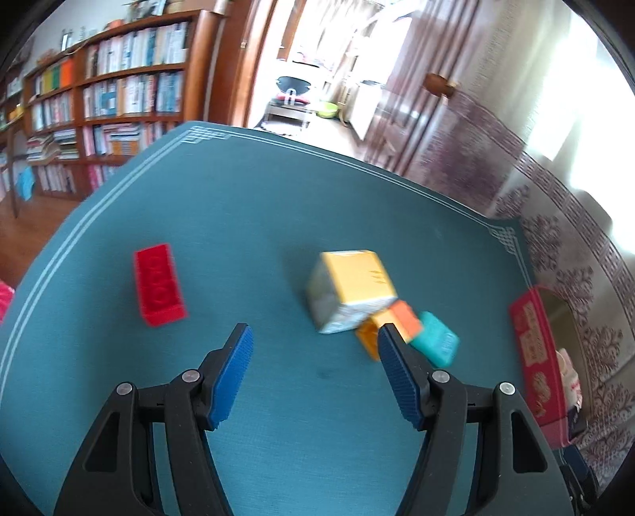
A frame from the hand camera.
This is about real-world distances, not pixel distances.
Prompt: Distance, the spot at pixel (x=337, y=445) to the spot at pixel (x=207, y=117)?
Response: 135.2 cm

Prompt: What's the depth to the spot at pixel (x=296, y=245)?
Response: 24.7 cm

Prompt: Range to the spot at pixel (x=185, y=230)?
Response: 22.1 cm

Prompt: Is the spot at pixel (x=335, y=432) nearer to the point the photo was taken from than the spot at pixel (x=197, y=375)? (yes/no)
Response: no

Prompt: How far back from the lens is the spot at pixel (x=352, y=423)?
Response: 15.2 cm

